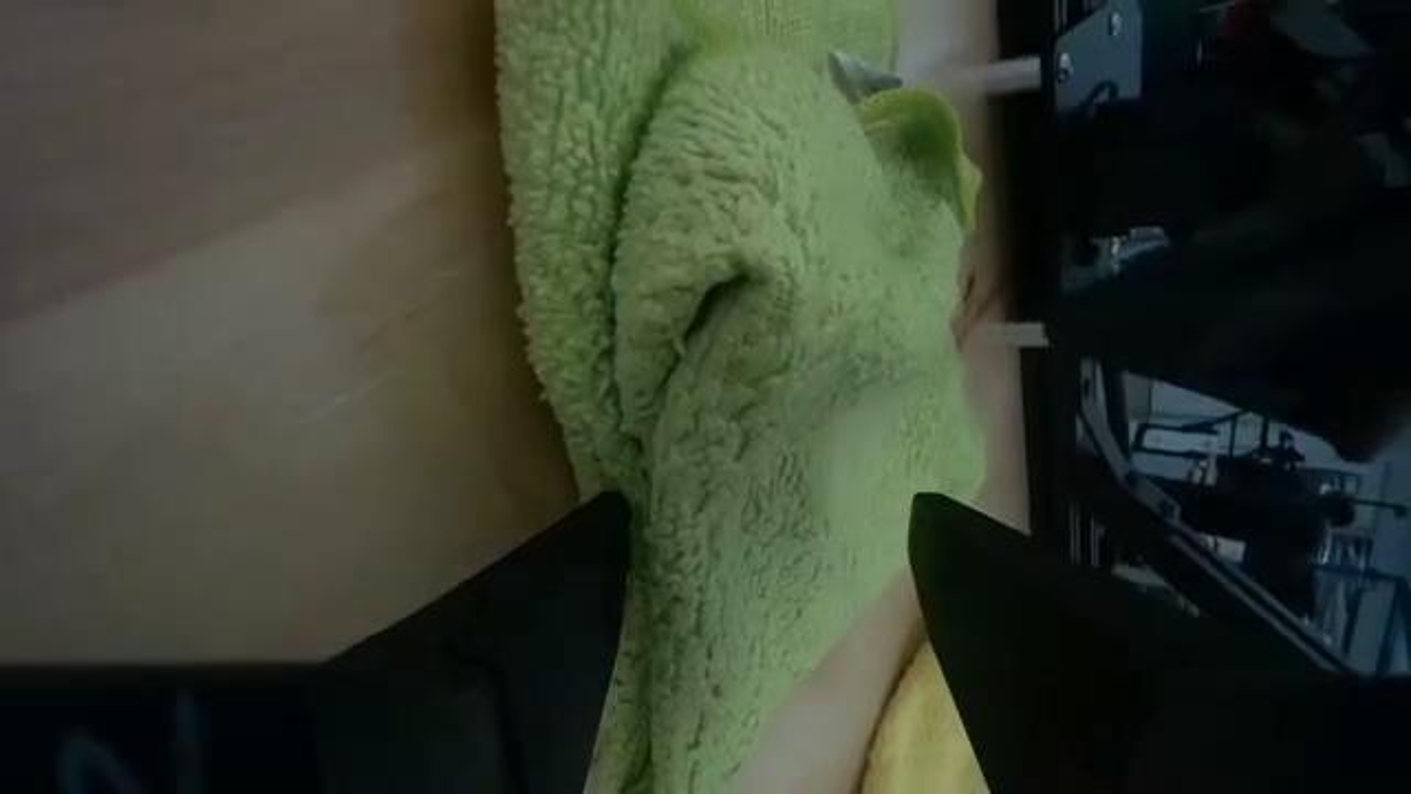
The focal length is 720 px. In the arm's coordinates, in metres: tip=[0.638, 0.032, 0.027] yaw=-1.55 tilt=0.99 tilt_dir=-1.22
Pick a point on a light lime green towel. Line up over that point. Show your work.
Light lime green towel: at (741, 208)
Where the gripper would land: (777, 528)
Error right in the image: about -0.025 m
Error up in the image: about 0.043 m
Image right, in the arm's axes = (cos(yaw), sin(yaw)) = (cos(-1.55), sin(-1.55)) = (0.021, -1.000)
Image up, in the arm's axes = (-sin(yaw), cos(yaw)) = (1.000, 0.021)
Move = error right * image right + error up * image up = -0.025 * (0.021, -1.000) + 0.043 * (1.000, 0.021) = (0.042, 0.026) m
New position = tip + move = (0.638, 0.032) + (0.042, 0.026) = (0.680, 0.058) m
Distance to move = sqrt(0.042^2 + 0.026^2) = 0.049 m
Lined up to begin with (within 0.02 m)? 0.049 >= 0.02, so no
